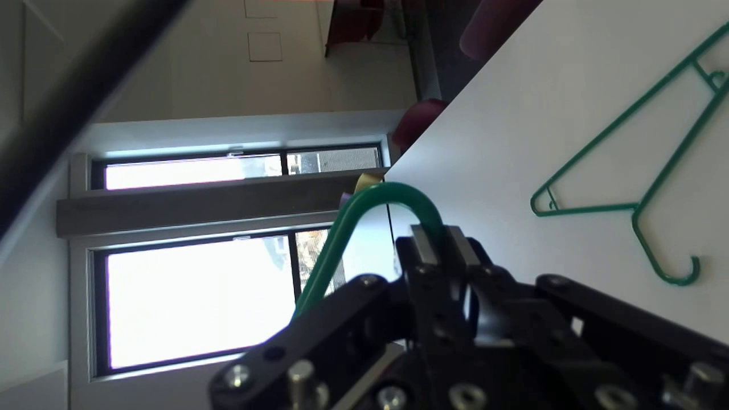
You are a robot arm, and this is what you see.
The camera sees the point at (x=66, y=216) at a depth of 3.02 m.
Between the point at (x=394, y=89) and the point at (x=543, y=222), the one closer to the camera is the point at (x=543, y=222).
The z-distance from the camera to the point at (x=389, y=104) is 3.21 m.
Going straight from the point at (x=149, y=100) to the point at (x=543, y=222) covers 2.94 m.
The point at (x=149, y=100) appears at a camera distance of 2.85 m.
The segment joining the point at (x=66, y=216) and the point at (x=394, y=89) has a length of 2.77 m.
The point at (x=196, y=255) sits 3.42 m from the camera.
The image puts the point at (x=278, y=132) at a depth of 3.37 m.
